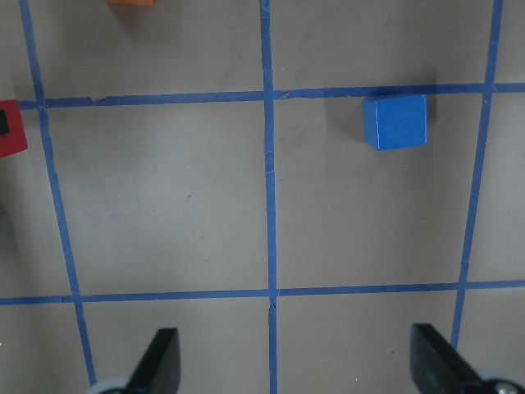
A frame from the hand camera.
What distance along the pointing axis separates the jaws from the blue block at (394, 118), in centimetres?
21.9 cm
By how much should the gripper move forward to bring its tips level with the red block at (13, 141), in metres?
0.212 m
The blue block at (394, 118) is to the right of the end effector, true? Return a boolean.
True
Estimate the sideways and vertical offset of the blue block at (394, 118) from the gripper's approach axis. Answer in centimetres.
Right: 11.4 cm, then up: 11.5 cm
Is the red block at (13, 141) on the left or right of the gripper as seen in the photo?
Left
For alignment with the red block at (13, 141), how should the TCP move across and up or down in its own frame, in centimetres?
Left: 25.3 cm, then up: 9.2 cm
